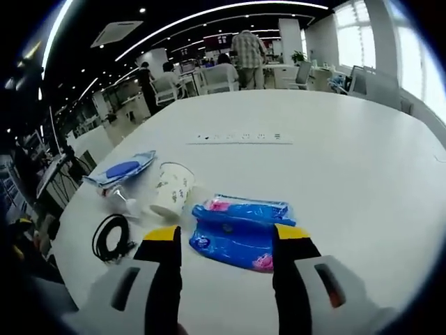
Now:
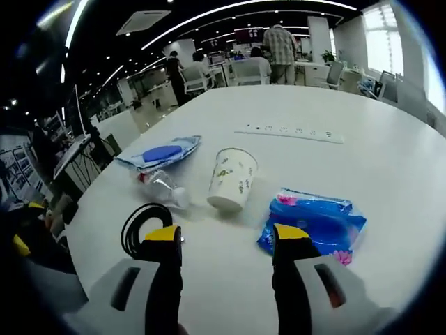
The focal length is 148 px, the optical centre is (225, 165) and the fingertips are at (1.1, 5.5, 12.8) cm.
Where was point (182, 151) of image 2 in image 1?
[139, 166]
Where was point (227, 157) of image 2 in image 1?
[164, 170]
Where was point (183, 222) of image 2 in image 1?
[139, 229]
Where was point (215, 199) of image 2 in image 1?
[155, 208]
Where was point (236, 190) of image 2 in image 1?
[170, 200]
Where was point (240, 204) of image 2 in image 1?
[175, 211]
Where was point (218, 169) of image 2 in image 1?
[157, 182]
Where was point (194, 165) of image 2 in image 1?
[150, 177]
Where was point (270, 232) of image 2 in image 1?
[201, 235]
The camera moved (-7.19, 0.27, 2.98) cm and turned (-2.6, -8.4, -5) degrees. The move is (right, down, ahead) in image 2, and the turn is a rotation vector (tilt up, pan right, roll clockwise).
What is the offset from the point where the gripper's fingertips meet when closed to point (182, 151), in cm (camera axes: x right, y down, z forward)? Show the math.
Same point in image 1: (139, 166)
Lens distortion: too large to triangulate
Depth ≈ 33.0 cm
Right of the camera ≈ -9.9 cm
Down from the camera ≈ -3.2 cm
From the fingertips = (right, down, depth) − fingertips = (-9.9, -3.2, 33.0) − (1.1, 5.5, 12.8) = (-11.0, -8.7, 20.2) cm
Between the fingers? no
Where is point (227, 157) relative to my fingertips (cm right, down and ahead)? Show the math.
Same point in image 1: (164, 170)
Lens distortion: too large to triangulate
Depth ≈ 22.2 cm
Right of the camera = (x − centre x) × depth ÷ focal length = (227 − 225) × 22.2 ÷ 148 = 0.3 cm
Down from the camera = (y − centre y) × depth ÷ focal length = (157 − 165) × 22.2 ÷ 148 = -1.2 cm
From the fingertips = (right, down, depth) − fingertips = (0.3, -1.2, 22.2) − (1.1, 5.5, 12.8) = (-0.8, -6.7, 9.4) cm
Between the fingers? no
